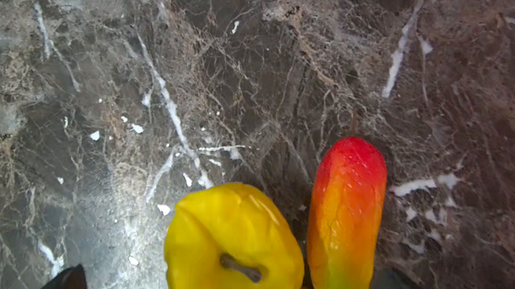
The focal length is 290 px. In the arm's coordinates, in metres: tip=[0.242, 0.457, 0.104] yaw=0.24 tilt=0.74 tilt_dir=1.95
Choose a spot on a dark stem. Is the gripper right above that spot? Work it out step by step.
Dark stem: at (227, 260)
Spot straight below the gripper: (233, 264)
Error right in the image ≈ -0.003 m
Error up in the image ≈ 0.002 m
Image right, in the arm's axes = (cos(yaw), sin(yaw)) = (cos(0.24), sin(0.24)) = (0.971, 0.238)
Image up, in the arm's axes = (-sin(yaw), cos(yaw)) = (-0.238, 0.971)
Move = error right × image right + error up × image up = -0.003 × (0.971, 0.238) + 0.002 × (-0.238, 0.971) = (-0.003, 0.001) m
New position = tip + move = (0.242, 0.457) + (-0.003, 0.001) = (0.239, 0.458) m
Distance to move = √((-0.003)² + 0.001²) = 0.003 m
Lined up (within 0.02 m)? 0.003 < 0.02, so yes
